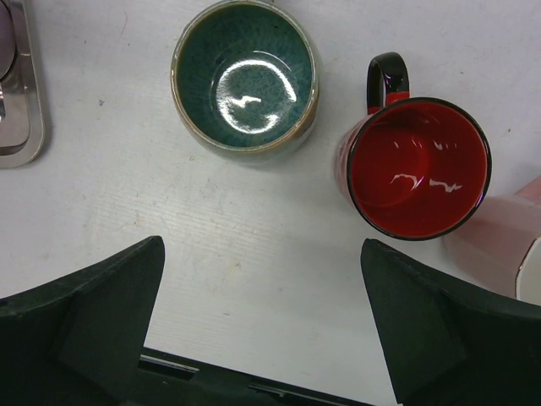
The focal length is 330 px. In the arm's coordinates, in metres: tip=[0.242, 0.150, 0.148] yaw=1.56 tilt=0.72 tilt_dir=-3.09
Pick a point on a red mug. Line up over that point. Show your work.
Red mug: pixel (414, 164)
Going straight down, the gripper lands at: (274, 198)
Offset right in the picture ≈ 0.119 m
Offset up in the picture ≈ 0.031 m
Picture right, in the arm's axes = (cos(yaw), sin(yaw)) = (cos(1.56), sin(1.56)) = (0.011, 1.000)
Picture up, in the arm's axes = (-sin(yaw), cos(yaw)) = (-1.000, 0.011)
Move = offset right × picture right + offset up × picture up = 0.119 × (0.011, 1.000) + 0.031 × (-1.000, 0.011) = (-0.030, 0.119) m
Target = tip + move = (0.242, 0.150) + (-0.030, 0.119) = (0.212, 0.269) m
Distance to move = √((-0.030)² + 0.119²) = 0.123 m
Lined up before moving (within 0.02 m)? 0.123 ≥ 0.02, so no
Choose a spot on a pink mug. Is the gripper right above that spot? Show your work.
Pink mug: pixel (496, 247)
Going straight down, the gripper lands at: (274, 198)
Offset right in the picture ≈ 0.143 m
Offset up in the picture ≈ -0.017 m
Picture right, in the arm's axes = (cos(yaw), sin(yaw)) = (cos(1.56), sin(1.56)) = (0.011, 1.000)
Picture up, in the arm's axes = (-sin(yaw), cos(yaw)) = (-1.000, 0.011)
Move = offset right × picture right + offset up × picture up = 0.143 × (0.011, 1.000) + (-0.017) × (-1.000, 0.011) = (0.019, 0.143) m
Target = tip + move = (0.242, 0.150) + (0.019, 0.143) = (0.261, 0.293) m
Distance to move = √(0.019² + 0.143²) = 0.144 m
Lined up (within 0.02 m)? 0.144 ≥ 0.02, so no
